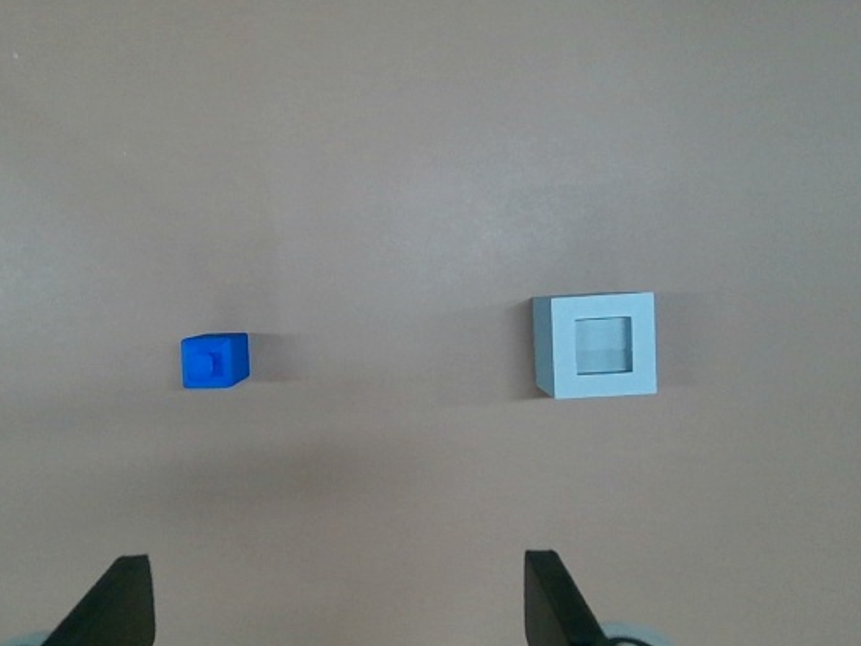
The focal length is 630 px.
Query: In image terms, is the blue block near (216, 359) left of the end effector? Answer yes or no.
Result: Yes
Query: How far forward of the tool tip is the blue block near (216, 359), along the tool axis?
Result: That'd be 41.0 centimeters.
